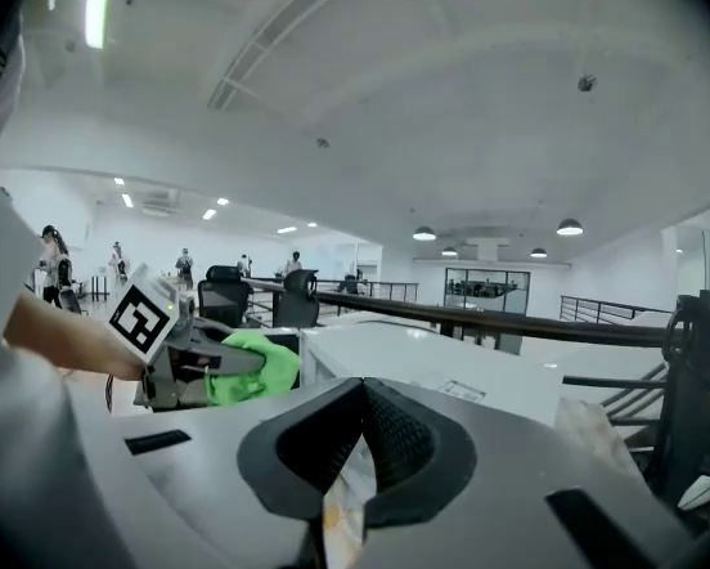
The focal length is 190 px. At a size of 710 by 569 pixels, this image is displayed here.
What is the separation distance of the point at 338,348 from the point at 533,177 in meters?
4.546

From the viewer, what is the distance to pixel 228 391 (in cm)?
21.3

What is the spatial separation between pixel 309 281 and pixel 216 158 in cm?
278.8

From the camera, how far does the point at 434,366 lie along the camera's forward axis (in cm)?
26.6

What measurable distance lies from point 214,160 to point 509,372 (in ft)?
11.758

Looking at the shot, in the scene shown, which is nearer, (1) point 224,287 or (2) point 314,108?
(1) point 224,287

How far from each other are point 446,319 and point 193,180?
341.9cm

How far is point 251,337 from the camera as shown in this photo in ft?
0.829

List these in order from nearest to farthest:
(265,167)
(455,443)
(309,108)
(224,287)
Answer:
(455,443), (224,287), (309,108), (265,167)

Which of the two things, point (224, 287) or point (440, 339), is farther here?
point (224, 287)

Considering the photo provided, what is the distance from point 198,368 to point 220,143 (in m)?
3.430

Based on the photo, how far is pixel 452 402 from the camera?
7.4cm

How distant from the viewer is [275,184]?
2.991 meters

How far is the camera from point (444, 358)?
29.6 centimetres

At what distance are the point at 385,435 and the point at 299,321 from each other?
97.0cm

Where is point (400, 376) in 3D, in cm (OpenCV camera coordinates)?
(5.9, 12.1, 23.6)

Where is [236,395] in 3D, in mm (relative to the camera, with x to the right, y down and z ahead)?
(-161, 150, 220)

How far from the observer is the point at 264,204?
3035 millimetres

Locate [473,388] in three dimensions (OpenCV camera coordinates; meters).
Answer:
(0.144, 0.128, 0.197)

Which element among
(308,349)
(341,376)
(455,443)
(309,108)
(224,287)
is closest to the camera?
(455,443)

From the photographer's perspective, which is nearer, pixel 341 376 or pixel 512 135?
pixel 341 376

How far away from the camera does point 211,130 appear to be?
2.000 metres

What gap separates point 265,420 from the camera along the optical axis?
0.064 meters
